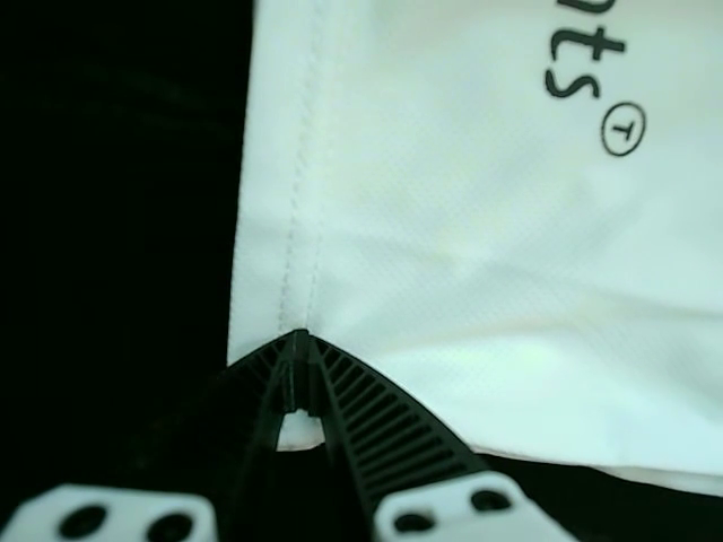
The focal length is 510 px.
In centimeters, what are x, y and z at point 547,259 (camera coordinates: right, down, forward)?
(5.7, -0.1, 14.8)

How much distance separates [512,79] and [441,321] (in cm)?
6.9

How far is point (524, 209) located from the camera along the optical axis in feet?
0.477

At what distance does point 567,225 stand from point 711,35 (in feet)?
0.232

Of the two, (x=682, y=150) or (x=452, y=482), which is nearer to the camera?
(x=452, y=482)

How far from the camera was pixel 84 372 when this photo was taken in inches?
5.60

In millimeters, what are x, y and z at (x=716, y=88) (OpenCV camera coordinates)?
(108, -51, 150)

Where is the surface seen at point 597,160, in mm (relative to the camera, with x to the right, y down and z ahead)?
(71, -30, 149)

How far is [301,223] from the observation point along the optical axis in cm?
13.5

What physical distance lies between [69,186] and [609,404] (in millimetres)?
168

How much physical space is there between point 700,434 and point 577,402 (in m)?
0.044

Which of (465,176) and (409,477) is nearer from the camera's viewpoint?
(409,477)

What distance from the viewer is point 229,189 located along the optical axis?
14.1 centimetres

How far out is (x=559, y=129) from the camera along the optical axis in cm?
14.6

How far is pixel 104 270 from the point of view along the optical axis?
0.455ft

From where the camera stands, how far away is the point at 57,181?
134 millimetres

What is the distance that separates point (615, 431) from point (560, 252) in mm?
61

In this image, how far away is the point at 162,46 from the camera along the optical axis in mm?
134

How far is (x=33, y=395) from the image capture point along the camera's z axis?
141 mm

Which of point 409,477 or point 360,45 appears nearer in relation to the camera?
point 409,477

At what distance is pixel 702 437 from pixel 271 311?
14.3 cm
